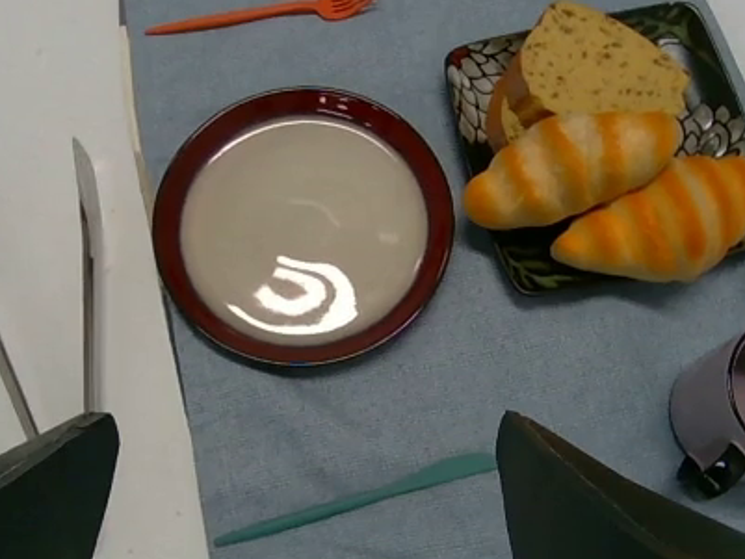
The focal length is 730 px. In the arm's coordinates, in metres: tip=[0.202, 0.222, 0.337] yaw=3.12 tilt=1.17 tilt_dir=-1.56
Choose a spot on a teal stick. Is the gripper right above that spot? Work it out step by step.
Teal stick: at (363, 500)
Spot straight below the gripper: (353, 519)
Gap right in the picture ≈ 0.006 m
Gap up in the picture ≈ 0.012 m
Picture right, in the arm's axes = (cos(yaw), sin(yaw)) = (cos(3.12), sin(3.12)) = (-1.000, 0.022)
Picture up, in the arm's axes = (-sin(yaw), cos(yaw)) = (-0.022, -1.000)
Move = gap right × picture right + gap up × picture up = 0.006 × (-1.000, 0.022) + 0.012 × (-0.022, -1.000) = (-0.006, -0.012) m
New position = tip + move = (0.202, 0.222) + (-0.006, -0.012) = (0.196, 0.210) m
Distance to move = √((-0.006)² + (-0.012)²) = 0.013 m
Lined up (within 0.02 m)? 0.013 < 0.02, so yes
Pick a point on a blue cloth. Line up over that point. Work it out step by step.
Blue cloth: at (298, 398)
Spot straight below the gripper: (353, 519)
Gap right in the picture ≈ -0.037 m
Gap up in the picture ≈ 0.077 m
Picture right, in the arm's axes = (cos(yaw), sin(yaw)) = (cos(3.12), sin(3.12)) = (-1.000, 0.022)
Picture up, in the arm's axes = (-sin(yaw), cos(yaw)) = (-0.022, -1.000)
Move = gap right × picture right + gap up × picture up = -0.037 × (-1.000, 0.022) + 0.077 × (-0.022, -1.000) = (0.035, -0.078) m
New position = tip + move = (0.202, 0.222) + (0.035, -0.078) = (0.237, 0.144) m
Distance to move = √(0.035² + (-0.078)²) = 0.085 m
Lined up to begin with (within 0.02 m)? 0.085 ≥ 0.02, so no
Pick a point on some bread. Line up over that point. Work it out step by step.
Bread: at (571, 166)
Spot straight below the gripper: (353, 519)
Gap right in the picture ≈ 0.131 m
Gap up in the picture ≈ 0.202 m
Picture right, in the arm's axes = (cos(yaw), sin(yaw)) = (cos(3.12), sin(3.12)) = (-1.000, 0.022)
Picture up, in the arm's axes = (-sin(yaw), cos(yaw)) = (-0.022, -1.000)
Move = gap right × picture right + gap up × picture up = 0.131 × (-1.000, 0.022) + 0.202 × (-0.022, -1.000) = (-0.135, -0.199) m
New position = tip + move = (0.202, 0.222) + (-0.135, -0.199) = (0.067, 0.023) m
Distance to move = √((-0.135)² + (-0.199)²) = 0.240 m
Lined up to begin with (within 0.02 m)? 0.240 ≥ 0.02, so no
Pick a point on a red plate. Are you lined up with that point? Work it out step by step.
Red plate: at (298, 194)
Spot straight below the gripper: (353, 519)
Gap right in the picture ≈ -0.040 m
Gap up in the picture ≈ 0.220 m
Picture right, in the arm's axes = (cos(yaw), sin(yaw)) = (cos(3.12), sin(3.12)) = (-1.000, 0.022)
Picture up, in the arm's axes = (-sin(yaw), cos(yaw)) = (-0.022, -1.000)
Move = gap right × picture right + gap up × picture up = -0.040 × (-1.000, 0.022) + 0.220 × (-0.022, -1.000) = (0.035, -0.221) m
New position = tip + move = (0.202, 0.222) + (0.035, -0.221) = (0.237, 0.001) m
Distance to move = √(0.035² + (-0.221)²) = 0.224 m
Lined up (within 0.02 m)? 0.224 ≥ 0.02, so no
